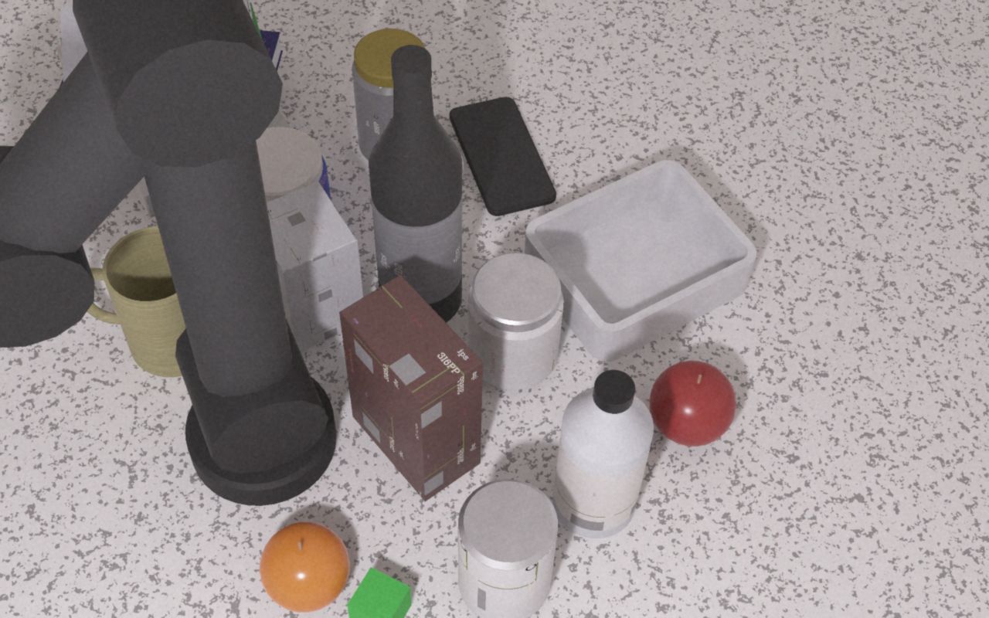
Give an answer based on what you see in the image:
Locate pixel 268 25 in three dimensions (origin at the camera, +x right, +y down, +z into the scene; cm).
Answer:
(-24.4, -30.5, 143.1)

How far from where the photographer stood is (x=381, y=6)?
1.452 metres

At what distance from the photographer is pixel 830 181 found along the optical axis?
1320mm

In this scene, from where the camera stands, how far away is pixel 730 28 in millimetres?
1443

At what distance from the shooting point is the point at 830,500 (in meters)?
1.116

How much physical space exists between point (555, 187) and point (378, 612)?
19.00 inches

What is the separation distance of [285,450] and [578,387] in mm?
271

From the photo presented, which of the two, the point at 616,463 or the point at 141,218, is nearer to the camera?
the point at 616,463

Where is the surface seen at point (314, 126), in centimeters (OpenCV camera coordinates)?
(-18.2, -18.6, 134.8)

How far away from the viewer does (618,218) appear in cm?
128.3

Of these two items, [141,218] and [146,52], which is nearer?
[146,52]

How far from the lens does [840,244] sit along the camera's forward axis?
1274 millimetres

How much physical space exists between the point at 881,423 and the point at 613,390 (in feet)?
1.059

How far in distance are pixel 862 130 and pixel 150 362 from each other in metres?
0.744

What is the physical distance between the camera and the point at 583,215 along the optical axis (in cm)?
124.9

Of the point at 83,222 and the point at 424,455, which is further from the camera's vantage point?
the point at 424,455

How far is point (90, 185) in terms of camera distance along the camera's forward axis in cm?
80.3
